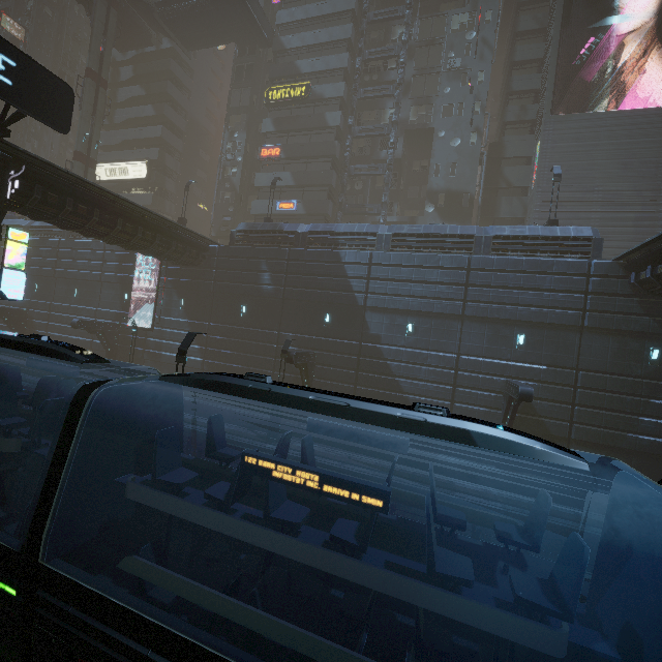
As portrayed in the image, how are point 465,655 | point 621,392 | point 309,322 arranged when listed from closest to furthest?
1. point 465,655
2. point 621,392
3. point 309,322

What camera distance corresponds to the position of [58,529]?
5059mm

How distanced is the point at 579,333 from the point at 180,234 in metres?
25.2

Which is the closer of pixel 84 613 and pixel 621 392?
pixel 84 613

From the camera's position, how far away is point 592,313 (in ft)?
57.7

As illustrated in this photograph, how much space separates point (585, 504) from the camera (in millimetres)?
15047

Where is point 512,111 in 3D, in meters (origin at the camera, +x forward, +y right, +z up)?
(32.38, 17.76, 21.50)

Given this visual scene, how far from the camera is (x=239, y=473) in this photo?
462 cm

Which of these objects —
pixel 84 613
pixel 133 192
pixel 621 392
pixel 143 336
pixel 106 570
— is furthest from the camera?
pixel 133 192

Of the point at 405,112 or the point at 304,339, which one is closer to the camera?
the point at 304,339

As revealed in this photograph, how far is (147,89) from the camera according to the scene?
44.5m

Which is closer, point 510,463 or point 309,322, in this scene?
point 510,463

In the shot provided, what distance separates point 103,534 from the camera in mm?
5949

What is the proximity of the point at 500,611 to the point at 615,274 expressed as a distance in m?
20.2

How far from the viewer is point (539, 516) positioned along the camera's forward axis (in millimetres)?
4570

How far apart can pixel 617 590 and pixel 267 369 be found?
69.2 feet

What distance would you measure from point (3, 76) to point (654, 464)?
32.2 meters

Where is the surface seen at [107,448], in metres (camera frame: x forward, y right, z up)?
(5.67, -3.83, -2.01)

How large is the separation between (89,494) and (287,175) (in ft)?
115

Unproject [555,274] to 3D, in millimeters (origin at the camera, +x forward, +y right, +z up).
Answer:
(18391, 12500, 3132)

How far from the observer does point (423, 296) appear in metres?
20.4

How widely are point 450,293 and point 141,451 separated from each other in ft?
58.8

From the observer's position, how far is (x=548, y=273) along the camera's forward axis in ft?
60.4
